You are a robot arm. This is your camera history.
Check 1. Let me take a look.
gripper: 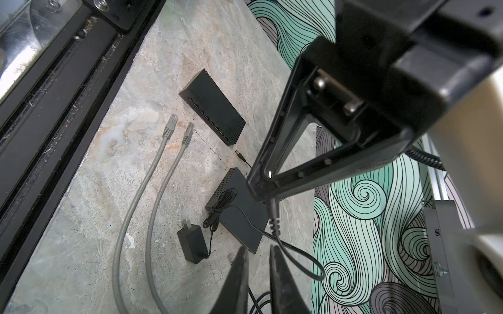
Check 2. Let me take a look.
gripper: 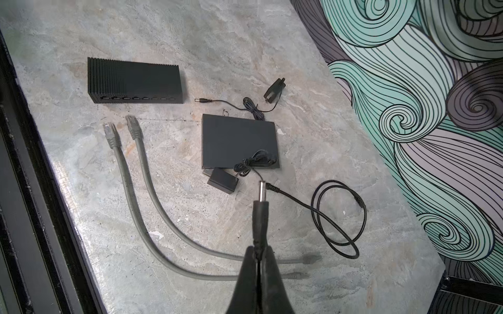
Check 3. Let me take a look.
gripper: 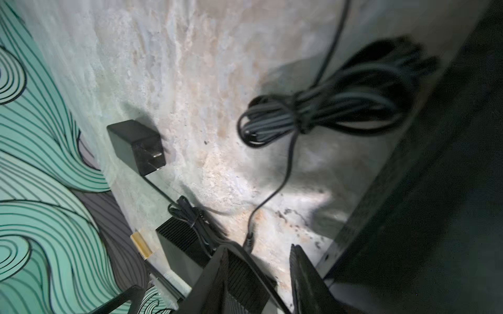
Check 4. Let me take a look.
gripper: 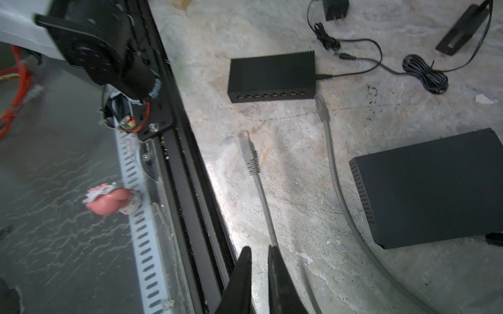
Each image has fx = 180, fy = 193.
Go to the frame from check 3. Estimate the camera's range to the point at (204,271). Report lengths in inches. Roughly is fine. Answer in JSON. {"value_in": 3}
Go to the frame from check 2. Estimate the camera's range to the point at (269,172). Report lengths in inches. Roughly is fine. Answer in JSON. {"value_in": 15}
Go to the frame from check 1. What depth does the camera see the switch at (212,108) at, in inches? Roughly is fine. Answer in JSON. {"value_in": 14}
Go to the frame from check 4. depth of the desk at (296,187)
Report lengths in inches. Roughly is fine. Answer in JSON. {"value_in": 10}
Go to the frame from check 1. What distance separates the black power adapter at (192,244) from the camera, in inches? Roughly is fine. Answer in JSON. {"value_in": 11}
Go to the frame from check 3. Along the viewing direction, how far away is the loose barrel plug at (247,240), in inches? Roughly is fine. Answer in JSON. {"value_in": 5}
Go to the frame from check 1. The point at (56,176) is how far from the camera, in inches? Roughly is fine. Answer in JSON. {"value_in": 8}
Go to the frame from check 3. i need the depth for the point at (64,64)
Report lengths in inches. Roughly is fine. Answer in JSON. {"value_in": 10}
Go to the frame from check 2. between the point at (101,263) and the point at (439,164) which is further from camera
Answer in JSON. {"value": "point at (439,164)"}
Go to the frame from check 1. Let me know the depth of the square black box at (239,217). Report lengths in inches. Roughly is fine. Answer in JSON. {"value_in": 15}
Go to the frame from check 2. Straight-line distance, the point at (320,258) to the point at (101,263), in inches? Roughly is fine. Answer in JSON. {"value_in": 15}
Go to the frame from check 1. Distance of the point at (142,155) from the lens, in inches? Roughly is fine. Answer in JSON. {"value_in": 11}
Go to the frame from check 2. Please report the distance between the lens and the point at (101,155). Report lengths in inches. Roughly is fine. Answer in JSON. {"value_in": 11}
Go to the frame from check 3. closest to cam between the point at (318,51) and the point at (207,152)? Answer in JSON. {"value": "point at (318,51)"}
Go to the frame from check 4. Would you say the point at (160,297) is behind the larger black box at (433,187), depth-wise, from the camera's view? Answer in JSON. {"value": true}
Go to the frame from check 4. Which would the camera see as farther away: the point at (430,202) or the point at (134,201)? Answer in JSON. {"value": "point at (134,201)"}
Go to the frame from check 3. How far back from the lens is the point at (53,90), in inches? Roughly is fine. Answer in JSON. {"value_in": 14}
